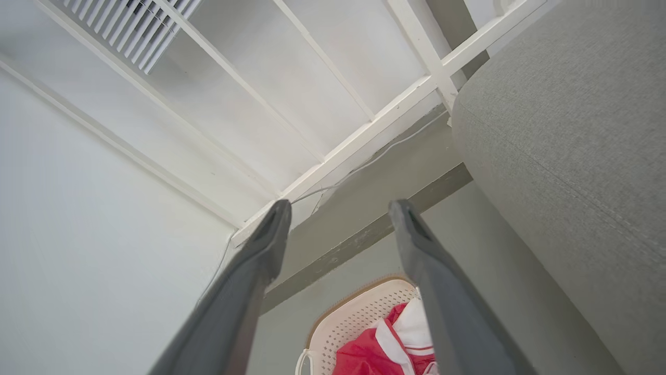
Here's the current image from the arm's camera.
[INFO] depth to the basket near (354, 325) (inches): 22
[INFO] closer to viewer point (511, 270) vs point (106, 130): point (511, 270)
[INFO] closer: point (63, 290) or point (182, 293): point (63, 290)
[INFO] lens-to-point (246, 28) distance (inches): 31
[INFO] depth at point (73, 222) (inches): 26
